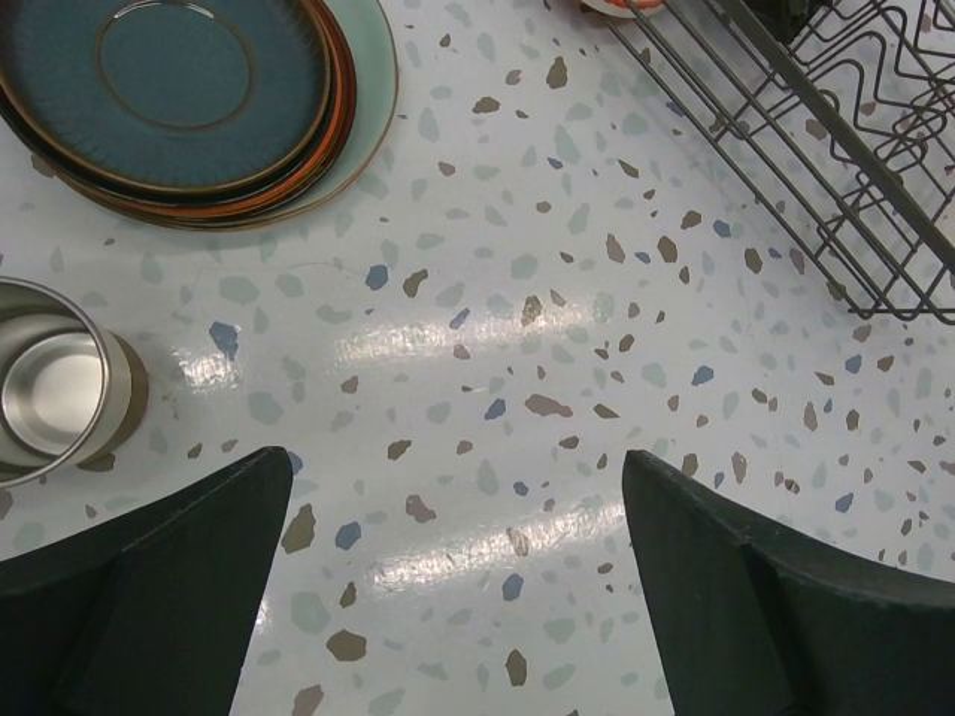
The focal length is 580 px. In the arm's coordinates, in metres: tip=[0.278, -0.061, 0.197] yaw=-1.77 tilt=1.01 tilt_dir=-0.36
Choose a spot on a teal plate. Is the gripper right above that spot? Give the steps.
Teal plate: at (167, 96)
Going straight down, the gripper lands at: (381, 452)
Gap right in the picture: about -0.111 m
Gap up in the picture: about 0.165 m
Picture right, in the arm's axes = (cos(yaw), sin(yaw)) = (cos(-1.77), sin(-1.77)) = (-0.198, -0.980)
Picture up, in the arm's axes = (-sin(yaw), cos(yaw)) = (0.980, -0.198)
Move = gap right * picture right + gap up * picture up = -0.111 * (-0.198, -0.980) + 0.165 * (0.980, -0.198) = (0.184, 0.076) m
Target = tip + move = (0.278, -0.061) + (0.184, 0.076) = (0.462, 0.015) m
Length of the move = sqrt(0.184^2 + 0.076^2) = 0.199 m
Lined up (within 0.02 m)? 0.199 >= 0.02, so no
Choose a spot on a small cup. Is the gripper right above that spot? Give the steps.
Small cup: at (75, 384)
Going straight down, the gripper lands at: (381, 452)
Gap right in the picture: about -0.152 m
Gap up in the picture: about 0.031 m
Picture right, in the arm's axes = (cos(yaw), sin(yaw)) = (cos(-1.77), sin(-1.77)) = (-0.198, -0.980)
Picture up, in the arm's axes = (-sin(yaw), cos(yaw)) = (0.980, -0.198)
Move = gap right * picture right + gap up * picture up = -0.152 * (-0.198, -0.980) + 0.031 * (0.980, -0.198) = (0.060, 0.143) m
Target = tip + move = (0.278, -0.061) + (0.060, 0.143) = (0.338, 0.082) m
Length of the move = sqrt(0.060^2 + 0.143^2) = 0.155 m
Lined up (within 0.02 m)? 0.155 >= 0.02, so no
